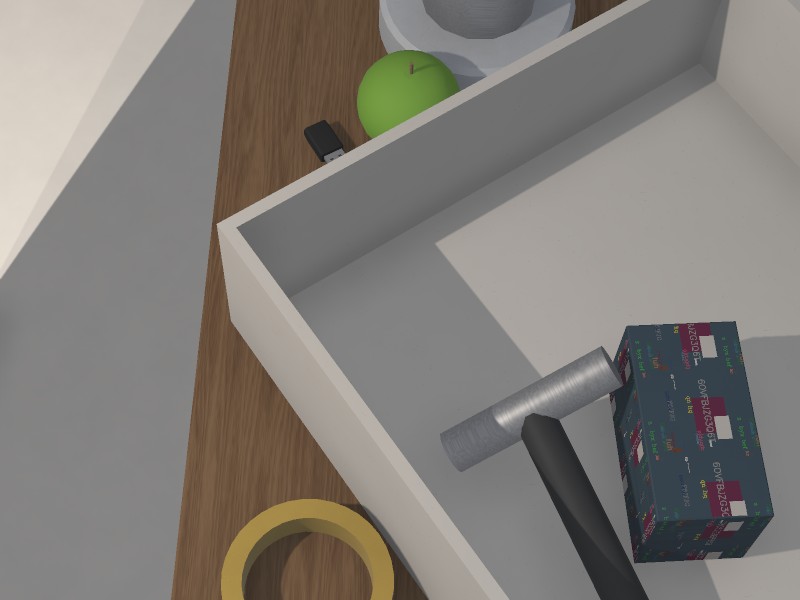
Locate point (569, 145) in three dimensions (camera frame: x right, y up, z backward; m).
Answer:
(0.119, 0.108, -1.008)

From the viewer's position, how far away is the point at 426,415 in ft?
2.972

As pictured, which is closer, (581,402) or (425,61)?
(581,402)

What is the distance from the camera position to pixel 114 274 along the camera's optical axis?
177.0cm

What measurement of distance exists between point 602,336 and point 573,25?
0.850 feet

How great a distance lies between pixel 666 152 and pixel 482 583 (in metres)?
0.396

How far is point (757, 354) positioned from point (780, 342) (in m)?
0.019

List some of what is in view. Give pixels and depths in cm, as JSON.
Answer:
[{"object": "plug", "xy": [324, 141], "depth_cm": 99.4}, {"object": "box", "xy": [688, 443], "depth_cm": 82.2}]

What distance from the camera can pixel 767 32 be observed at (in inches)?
37.81

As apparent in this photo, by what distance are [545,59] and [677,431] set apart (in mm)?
246

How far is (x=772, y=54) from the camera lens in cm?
96.8

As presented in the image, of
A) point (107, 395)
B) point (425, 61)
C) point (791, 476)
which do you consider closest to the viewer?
point (791, 476)

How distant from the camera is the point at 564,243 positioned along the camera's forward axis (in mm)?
970

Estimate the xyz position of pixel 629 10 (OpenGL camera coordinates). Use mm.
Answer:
(146, 184, -917)

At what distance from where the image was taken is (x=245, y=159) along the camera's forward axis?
99.7cm

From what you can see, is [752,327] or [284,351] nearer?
[284,351]

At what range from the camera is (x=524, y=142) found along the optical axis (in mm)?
973

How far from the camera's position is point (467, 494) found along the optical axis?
34.70 inches
